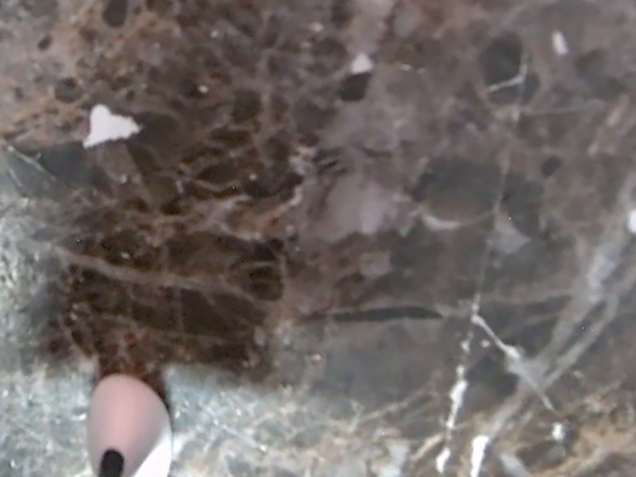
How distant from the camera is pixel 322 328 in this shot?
0.385 ft

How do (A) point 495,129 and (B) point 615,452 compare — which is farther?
(B) point 615,452

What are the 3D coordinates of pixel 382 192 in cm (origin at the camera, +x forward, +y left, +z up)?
(11.0, -0.9, 0.7)

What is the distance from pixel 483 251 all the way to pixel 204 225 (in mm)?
44

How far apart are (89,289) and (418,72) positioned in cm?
6.0

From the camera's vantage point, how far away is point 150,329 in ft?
0.36

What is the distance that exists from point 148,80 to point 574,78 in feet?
0.20

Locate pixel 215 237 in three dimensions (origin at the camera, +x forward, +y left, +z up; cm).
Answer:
(10.6, 1.7, 0.0)

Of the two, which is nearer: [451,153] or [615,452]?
[451,153]

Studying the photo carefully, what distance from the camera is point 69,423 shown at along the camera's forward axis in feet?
0.38

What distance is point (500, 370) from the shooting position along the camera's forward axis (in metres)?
0.13

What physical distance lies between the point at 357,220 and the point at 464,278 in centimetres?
2.0

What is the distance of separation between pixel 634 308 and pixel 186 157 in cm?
7.6

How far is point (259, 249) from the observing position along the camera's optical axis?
0.358ft

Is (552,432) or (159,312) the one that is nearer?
(159,312)

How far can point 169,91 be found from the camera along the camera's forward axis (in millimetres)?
95

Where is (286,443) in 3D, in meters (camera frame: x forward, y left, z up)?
(0.125, 0.007, -0.034)

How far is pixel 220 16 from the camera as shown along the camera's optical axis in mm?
93

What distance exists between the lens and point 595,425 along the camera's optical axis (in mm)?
136

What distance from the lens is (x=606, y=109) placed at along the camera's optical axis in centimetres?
11.2
